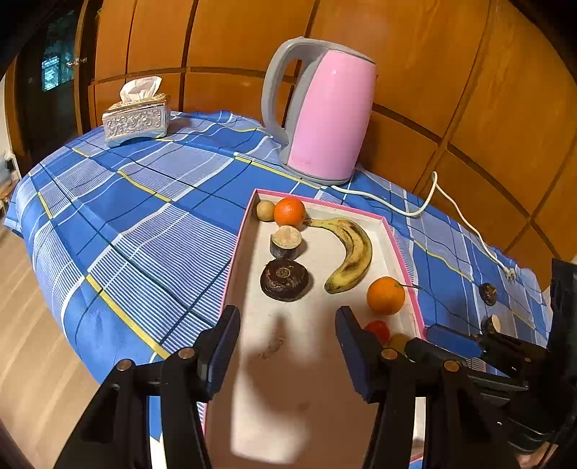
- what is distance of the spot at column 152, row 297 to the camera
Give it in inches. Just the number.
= 6.8
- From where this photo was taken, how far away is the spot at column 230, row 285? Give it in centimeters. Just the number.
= 17.9
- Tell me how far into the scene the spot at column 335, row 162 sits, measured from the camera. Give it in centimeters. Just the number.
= 33.9
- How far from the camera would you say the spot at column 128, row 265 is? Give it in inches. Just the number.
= 7.4
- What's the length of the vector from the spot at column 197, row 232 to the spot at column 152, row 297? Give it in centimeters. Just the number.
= 9.7
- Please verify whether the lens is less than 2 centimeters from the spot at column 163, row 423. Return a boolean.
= false
